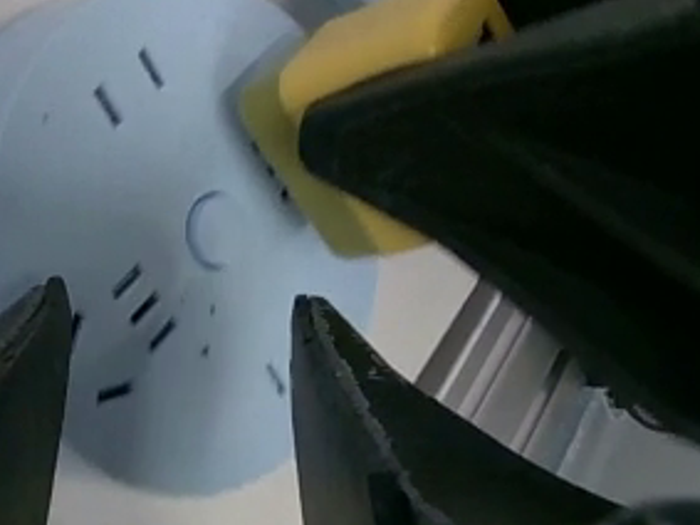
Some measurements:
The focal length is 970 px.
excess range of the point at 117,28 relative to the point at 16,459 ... 5.3 centimeters
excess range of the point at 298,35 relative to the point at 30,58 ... 4.6 centimeters
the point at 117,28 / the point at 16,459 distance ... 8.4 centimeters
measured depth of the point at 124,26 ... 16.6 centimeters
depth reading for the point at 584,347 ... 15.4 centimeters
